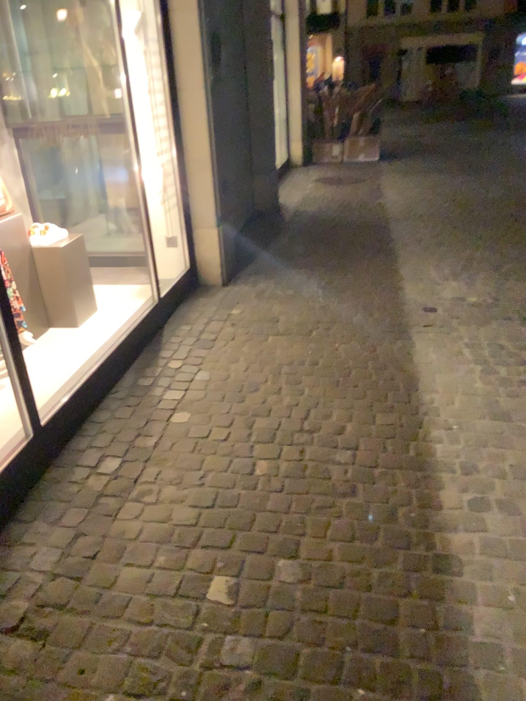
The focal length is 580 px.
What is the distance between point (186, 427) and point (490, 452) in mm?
1259

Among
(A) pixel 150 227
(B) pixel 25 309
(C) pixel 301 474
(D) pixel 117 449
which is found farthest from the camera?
(A) pixel 150 227

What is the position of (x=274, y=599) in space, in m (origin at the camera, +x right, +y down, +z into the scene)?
(0.04, 0.75, 1.68)

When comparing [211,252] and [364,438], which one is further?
[211,252]

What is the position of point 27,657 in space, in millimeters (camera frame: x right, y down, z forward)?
(-625, 839, 1547)

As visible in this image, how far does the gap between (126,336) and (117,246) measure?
5.77 ft

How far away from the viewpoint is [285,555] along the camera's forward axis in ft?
6.04

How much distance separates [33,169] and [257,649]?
396 cm

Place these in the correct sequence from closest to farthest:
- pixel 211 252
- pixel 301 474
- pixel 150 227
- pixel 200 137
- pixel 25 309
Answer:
pixel 301 474 < pixel 25 309 < pixel 150 227 < pixel 200 137 < pixel 211 252

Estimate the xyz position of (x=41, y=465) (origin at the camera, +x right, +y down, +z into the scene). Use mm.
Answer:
(-856, 476, 2250)

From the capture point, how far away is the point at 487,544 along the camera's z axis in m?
1.85

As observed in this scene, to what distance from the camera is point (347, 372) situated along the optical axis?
293cm

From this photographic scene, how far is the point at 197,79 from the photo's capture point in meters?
3.73

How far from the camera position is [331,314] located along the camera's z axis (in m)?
3.64

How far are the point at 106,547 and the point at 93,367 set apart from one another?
1183 mm

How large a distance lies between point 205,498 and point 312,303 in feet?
6.50

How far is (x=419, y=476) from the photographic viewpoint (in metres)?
2.17

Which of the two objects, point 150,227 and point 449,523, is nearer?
point 449,523

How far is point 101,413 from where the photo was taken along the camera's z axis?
2.63 meters

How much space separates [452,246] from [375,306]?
1461 mm

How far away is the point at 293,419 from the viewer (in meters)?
2.57

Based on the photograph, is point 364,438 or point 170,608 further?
point 364,438

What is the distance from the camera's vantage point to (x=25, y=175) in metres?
4.37
